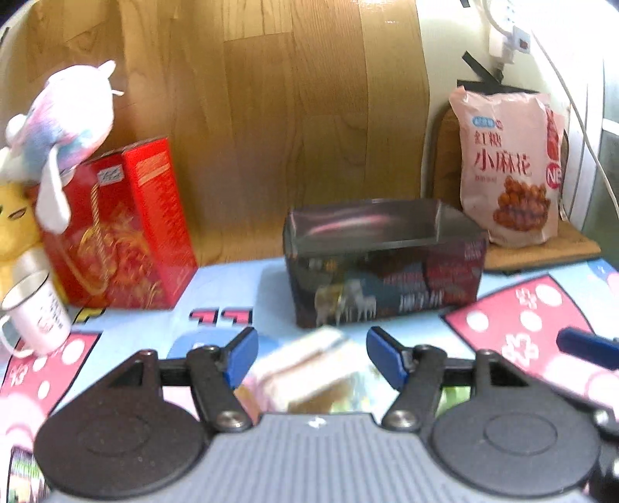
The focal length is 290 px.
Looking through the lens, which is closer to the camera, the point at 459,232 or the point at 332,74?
the point at 459,232

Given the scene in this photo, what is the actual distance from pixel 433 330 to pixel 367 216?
15.9 centimetres

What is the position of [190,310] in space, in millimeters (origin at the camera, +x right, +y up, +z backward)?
(-148, -52, -311)

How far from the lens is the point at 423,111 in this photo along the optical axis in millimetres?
336

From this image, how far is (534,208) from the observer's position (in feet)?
1.090

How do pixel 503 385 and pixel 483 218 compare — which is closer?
pixel 503 385

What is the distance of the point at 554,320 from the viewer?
0.778 feet

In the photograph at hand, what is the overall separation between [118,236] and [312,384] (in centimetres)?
25.8

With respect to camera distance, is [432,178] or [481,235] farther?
[432,178]

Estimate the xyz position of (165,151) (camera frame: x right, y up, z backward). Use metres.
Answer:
(-0.184, 0.140, -0.296)

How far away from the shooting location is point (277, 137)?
1.140 ft

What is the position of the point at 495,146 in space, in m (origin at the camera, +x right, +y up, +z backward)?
(0.248, 0.166, -0.318)

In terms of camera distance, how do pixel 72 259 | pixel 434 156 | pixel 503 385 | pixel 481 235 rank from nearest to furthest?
pixel 503 385, pixel 481 235, pixel 72 259, pixel 434 156

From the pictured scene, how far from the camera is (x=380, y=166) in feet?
1.282

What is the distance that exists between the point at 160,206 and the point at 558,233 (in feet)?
2.083

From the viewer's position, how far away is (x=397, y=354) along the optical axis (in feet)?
0.340

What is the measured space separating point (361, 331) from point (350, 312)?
0.021m

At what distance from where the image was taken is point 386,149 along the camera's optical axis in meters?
0.373

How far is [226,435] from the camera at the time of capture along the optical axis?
54mm

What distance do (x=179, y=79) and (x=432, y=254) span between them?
0.368 meters

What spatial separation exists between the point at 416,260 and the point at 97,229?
342mm

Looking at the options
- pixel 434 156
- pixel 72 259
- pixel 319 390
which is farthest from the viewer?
pixel 434 156

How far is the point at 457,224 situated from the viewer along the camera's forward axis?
0.938 feet
